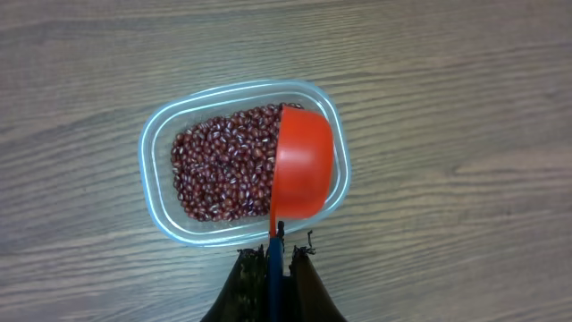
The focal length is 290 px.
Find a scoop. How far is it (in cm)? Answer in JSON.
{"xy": [305, 148], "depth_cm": 12.8}
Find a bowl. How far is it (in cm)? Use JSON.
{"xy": [219, 101], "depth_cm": 23.1}
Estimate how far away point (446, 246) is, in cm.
30.4
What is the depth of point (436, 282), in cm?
30.0
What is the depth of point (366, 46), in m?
0.316
